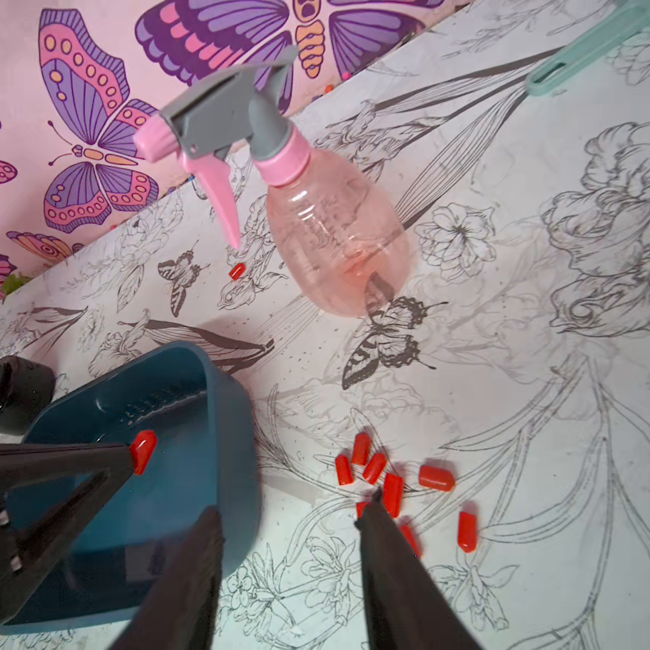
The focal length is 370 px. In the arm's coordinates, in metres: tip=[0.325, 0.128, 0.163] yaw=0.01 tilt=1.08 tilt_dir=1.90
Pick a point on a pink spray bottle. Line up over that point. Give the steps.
Pink spray bottle: at (342, 242)
Going straight down, the gripper lands at: (429, 539)
Gap right in the image ≈ -0.008 m
Gap up in the image ≈ 0.146 m
Image right, in the arm's axes = (cos(yaw), sin(yaw)) = (cos(0.01), sin(0.01)) = (1.000, 0.010)
Image up, in the arm's axes = (-sin(yaw), cos(yaw)) = (-0.010, 1.000)
Move = gap right × image right + gap up × image up = -0.008 × (1.000, 0.010) + 0.146 × (-0.010, 1.000) = (-0.009, 0.146) m
New position = tip + move = (0.325, 0.128) + (-0.009, 0.146) = (0.316, 0.274) m
Distance to move = √((-0.009)² + 0.146²) = 0.146 m
Already lined up (within 0.02 m)? 0.146 ≥ 0.02, so no
